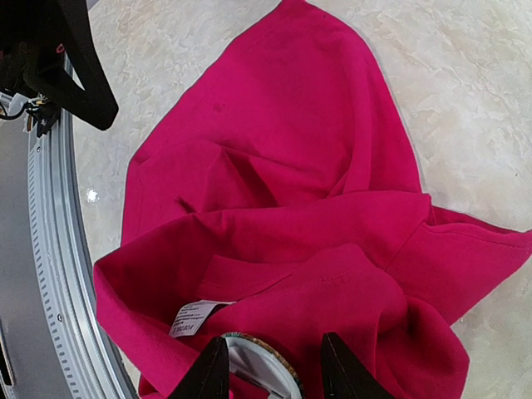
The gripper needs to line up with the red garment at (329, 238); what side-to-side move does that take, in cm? right: 3.5
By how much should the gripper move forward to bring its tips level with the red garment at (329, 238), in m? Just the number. 0.076
